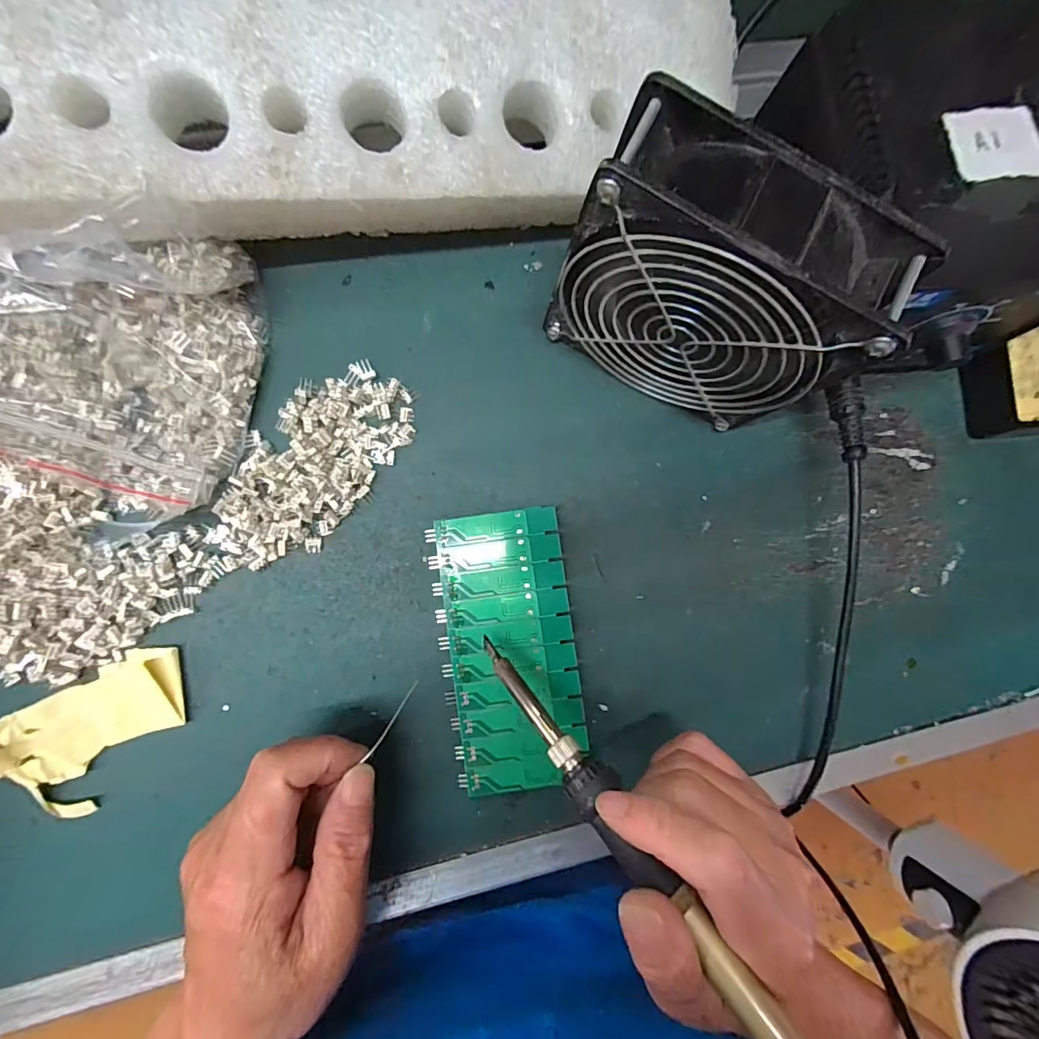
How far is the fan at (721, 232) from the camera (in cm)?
21.5
